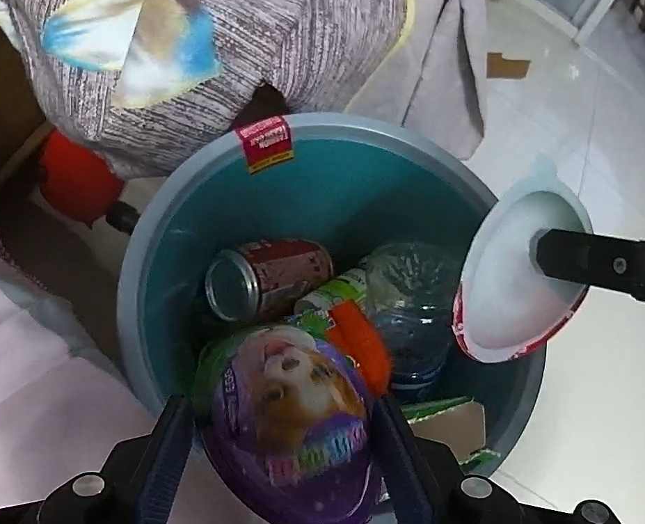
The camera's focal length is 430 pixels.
depth gap the spot at pixel (570, 365) vs the spot at pixel (527, 321) (cm): 55.8
the spot at pixel (522, 316) or the spot at pixel (595, 454) in front: spot at pixel (522, 316)
distance between the spot at pixel (3, 419) and the spot at pixel (570, 46) (cm): 169.8
direct distance the spot at pixel (570, 365)–the spot at pixel (198, 269) (cm): 72.3
foreground pick, the spot at pixel (3, 419) vs the spot at pixel (198, 269): spot at pixel (3, 419)
camera range to the spot at pixel (570, 46) (cm): 120.1
